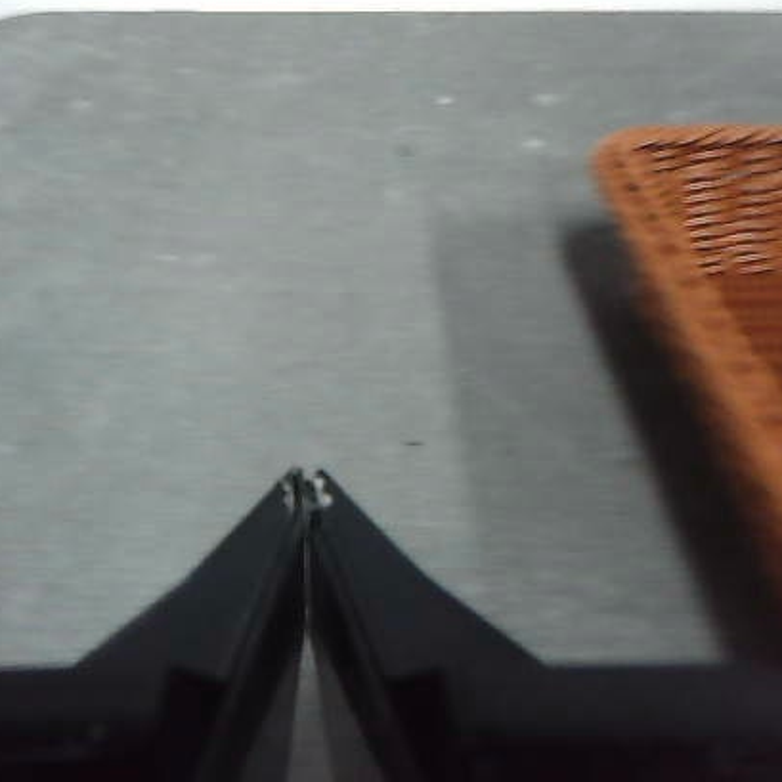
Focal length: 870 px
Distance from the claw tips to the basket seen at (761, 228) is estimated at 12 inches.
